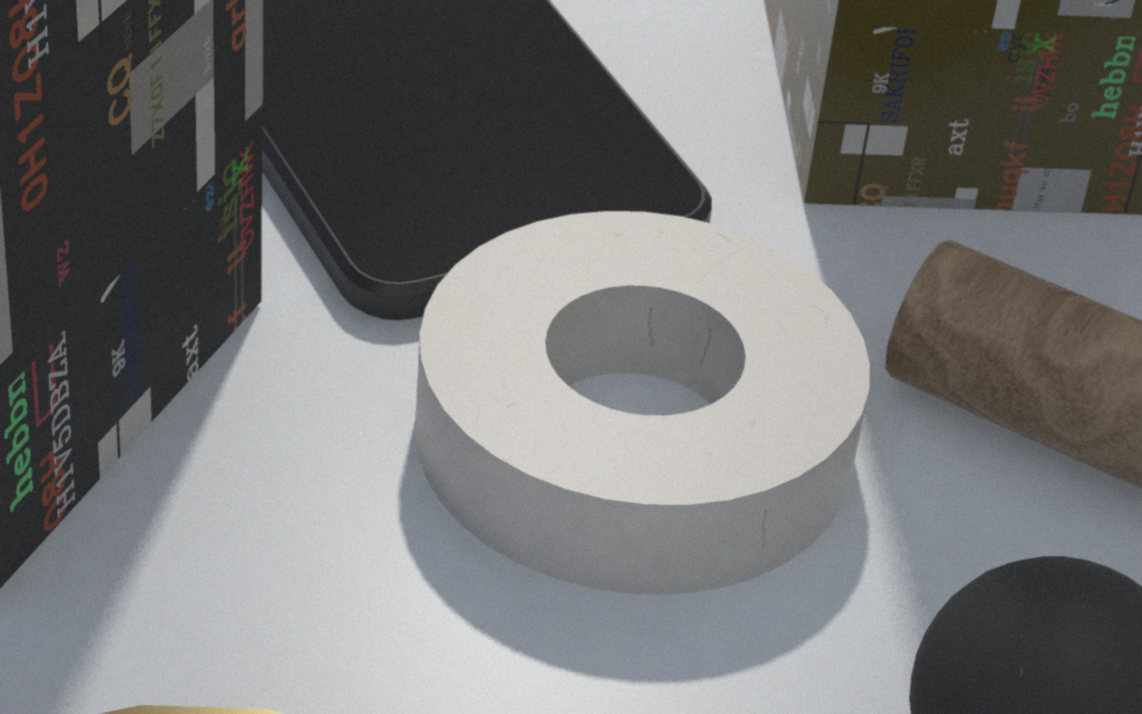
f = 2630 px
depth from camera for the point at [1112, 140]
0.476 m

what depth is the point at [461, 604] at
0.399 m

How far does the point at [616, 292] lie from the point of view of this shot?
0.431 m

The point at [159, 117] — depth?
0.389 m

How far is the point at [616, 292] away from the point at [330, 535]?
0.063 m

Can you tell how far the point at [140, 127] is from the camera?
0.385 m

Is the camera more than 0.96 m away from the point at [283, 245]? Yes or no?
no

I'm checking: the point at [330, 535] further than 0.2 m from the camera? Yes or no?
yes

